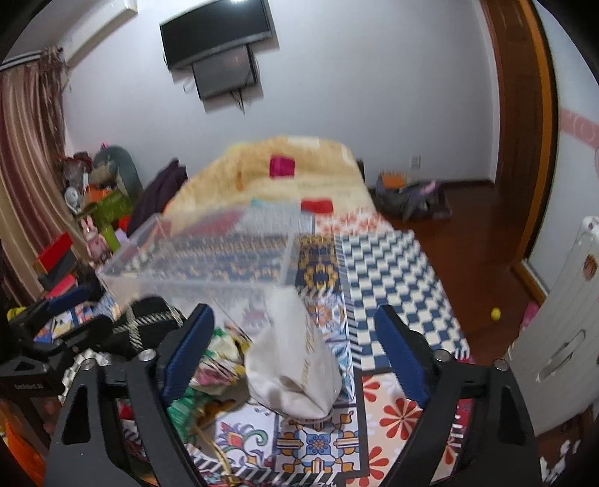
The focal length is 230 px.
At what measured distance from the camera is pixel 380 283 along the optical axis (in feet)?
0.881

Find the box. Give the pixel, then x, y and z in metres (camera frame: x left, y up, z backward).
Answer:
(210,258), at (0.132, -0.016, -0.356)

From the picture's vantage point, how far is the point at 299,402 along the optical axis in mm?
136

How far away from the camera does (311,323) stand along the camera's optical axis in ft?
0.550

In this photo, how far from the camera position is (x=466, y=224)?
47.22 inches

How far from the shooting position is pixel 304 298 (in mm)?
267

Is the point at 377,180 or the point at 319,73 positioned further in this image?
the point at 377,180

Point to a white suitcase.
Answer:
(562, 330)

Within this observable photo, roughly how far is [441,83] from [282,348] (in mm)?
1920

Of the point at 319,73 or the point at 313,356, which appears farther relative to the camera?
the point at 319,73

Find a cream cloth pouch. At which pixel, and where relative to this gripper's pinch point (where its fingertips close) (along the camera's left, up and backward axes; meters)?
(296, 360), offset (-0.001, -0.037, -0.011)

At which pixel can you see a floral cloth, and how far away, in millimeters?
(217,360), 162 millimeters

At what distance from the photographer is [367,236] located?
0.347 metres

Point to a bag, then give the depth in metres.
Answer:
(412, 194), 1.221 metres

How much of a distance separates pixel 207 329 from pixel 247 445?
12.9 cm

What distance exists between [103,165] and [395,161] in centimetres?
228.9

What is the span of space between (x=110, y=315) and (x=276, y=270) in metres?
0.279

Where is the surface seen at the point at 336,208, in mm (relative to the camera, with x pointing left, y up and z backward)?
(-111, 101, -580)

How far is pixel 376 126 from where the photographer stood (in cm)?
136.6

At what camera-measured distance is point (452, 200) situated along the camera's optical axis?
1.438 m

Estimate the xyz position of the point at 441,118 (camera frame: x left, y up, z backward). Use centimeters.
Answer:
(-111.2, 97.1, -126.1)
